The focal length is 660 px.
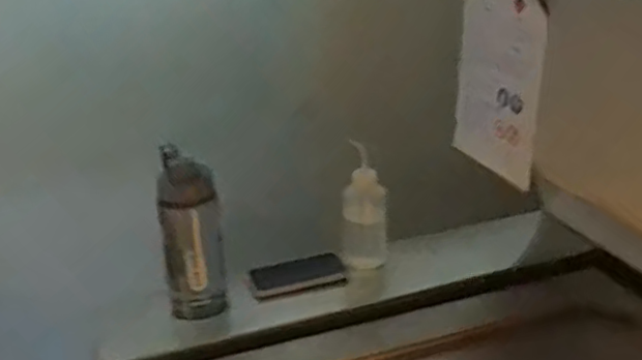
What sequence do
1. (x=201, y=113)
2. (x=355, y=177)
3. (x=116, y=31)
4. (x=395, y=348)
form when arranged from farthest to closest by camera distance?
(x=201, y=113)
(x=116, y=31)
(x=355, y=177)
(x=395, y=348)

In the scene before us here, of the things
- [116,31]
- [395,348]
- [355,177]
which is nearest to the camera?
[395,348]

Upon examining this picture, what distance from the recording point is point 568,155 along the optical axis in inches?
46.60

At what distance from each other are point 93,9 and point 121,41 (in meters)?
0.109

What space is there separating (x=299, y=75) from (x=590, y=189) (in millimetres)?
845

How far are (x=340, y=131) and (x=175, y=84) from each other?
0.451 meters

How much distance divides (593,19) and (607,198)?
1.051ft

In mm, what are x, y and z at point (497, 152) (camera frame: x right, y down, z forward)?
(288, -45, 1080)

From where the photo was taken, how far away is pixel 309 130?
1797 mm

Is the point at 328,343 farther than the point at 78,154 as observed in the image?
No

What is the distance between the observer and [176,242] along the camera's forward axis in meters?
1.024

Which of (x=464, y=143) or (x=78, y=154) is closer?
(x=464, y=143)

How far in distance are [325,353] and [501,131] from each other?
1.471 feet

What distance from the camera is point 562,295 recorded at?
1118mm

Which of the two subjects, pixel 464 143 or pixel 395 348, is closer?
pixel 395 348

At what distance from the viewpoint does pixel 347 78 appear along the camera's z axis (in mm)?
1775

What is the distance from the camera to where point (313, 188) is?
1.829m

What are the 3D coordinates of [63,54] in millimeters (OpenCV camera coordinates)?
(-555, -271, 1428)

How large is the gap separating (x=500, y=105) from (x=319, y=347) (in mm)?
476

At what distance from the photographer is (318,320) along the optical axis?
1065mm

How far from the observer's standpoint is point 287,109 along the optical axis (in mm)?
1783

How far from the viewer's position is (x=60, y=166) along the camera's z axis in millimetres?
1563

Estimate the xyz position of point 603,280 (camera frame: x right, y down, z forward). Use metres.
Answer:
(0.492, 0.176, 1.155)
